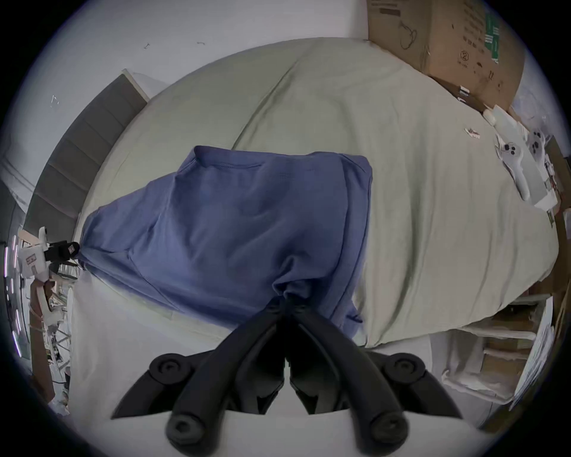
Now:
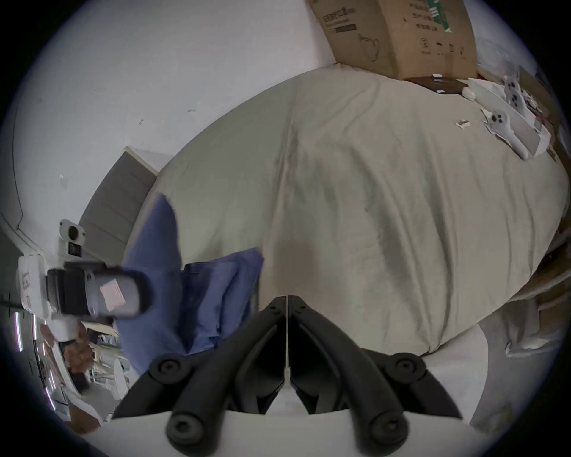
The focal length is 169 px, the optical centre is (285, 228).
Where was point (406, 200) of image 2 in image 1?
[385, 164]
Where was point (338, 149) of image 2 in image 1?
[329, 99]
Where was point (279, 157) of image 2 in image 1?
[265, 95]
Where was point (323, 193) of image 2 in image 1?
[295, 132]
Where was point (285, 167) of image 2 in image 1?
[268, 103]
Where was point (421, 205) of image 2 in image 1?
[400, 175]
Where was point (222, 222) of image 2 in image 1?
[186, 145]
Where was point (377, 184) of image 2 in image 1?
[357, 139]
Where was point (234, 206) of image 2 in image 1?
[203, 131]
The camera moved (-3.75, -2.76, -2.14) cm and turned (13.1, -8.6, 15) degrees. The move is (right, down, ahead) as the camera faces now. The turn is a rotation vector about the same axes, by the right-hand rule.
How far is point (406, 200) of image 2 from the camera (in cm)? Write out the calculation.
In image 1: (385, 164)
Lens distortion: too large to triangulate
Depth ≈ 17.2 cm
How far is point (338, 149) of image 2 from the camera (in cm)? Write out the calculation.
In image 1: (329, 99)
Lens distortion: too large to triangulate
Depth ≈ 26.3 cm
